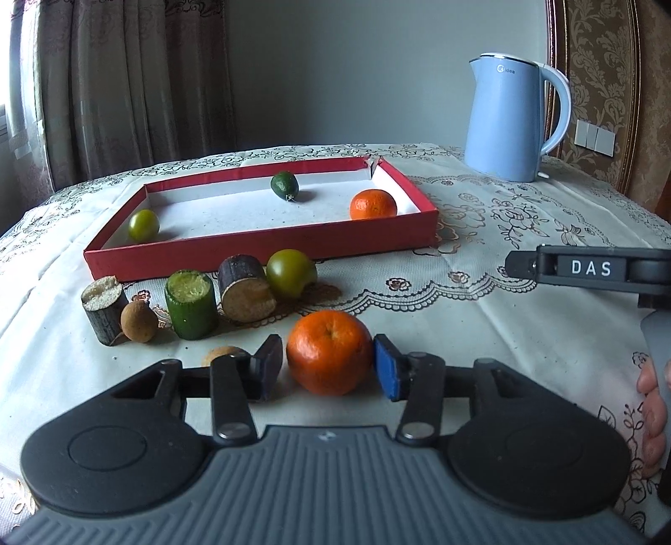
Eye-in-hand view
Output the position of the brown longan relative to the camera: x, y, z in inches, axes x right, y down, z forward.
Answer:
(-4.6, 1.4, 6.6)
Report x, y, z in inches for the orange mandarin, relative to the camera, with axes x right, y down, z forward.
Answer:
(0.0, 1.5, 5.3)
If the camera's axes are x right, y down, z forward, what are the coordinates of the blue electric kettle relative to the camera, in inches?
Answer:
(12.3, -9.8, 16.7)
